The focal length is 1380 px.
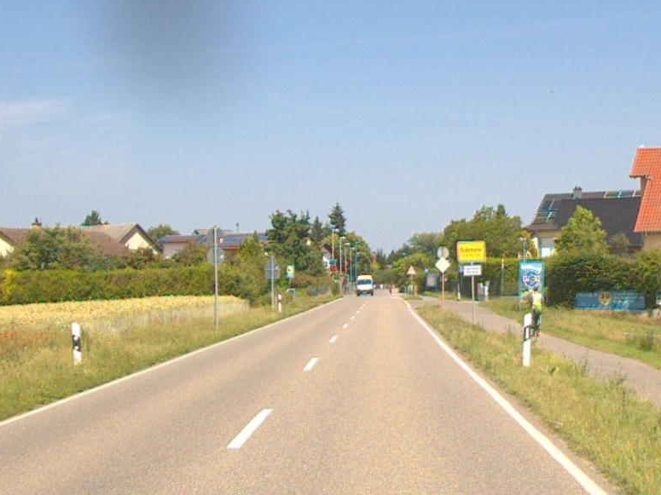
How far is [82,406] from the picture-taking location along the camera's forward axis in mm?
18281

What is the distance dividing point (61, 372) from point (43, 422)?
7665 millimetres

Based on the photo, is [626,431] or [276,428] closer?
[626,431]

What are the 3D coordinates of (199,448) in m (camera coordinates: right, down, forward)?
(-1.22, 1.78, 12.87)

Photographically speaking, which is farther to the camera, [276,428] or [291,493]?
[276,428]

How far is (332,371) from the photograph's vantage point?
23.8m

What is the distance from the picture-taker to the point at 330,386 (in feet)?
67.1

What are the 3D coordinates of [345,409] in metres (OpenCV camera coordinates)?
(0.19, 1.88, 16.72)

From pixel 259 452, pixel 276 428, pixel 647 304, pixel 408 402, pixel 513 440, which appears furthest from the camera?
pixel 647 304

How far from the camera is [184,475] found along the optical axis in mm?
11027

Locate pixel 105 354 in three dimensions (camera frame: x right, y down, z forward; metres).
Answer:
(-4.66, 2.14, 28.91)

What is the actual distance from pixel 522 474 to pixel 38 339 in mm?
20630

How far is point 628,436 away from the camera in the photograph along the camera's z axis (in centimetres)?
1263

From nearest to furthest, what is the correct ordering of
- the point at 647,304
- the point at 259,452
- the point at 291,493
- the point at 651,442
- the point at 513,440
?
the point at 291,493, the point at 651,442, the point at 259,452, the point at 513,440, the point at 647,304

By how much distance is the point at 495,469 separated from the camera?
446 inches

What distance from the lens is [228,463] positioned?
461 inches

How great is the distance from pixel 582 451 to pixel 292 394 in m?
7.07

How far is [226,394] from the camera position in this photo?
62.9 ft

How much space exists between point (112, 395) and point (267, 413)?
192 inches

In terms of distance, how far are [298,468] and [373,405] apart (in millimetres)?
5828

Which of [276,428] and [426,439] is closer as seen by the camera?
[426,439]

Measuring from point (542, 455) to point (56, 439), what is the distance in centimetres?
514

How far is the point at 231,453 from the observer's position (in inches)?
483
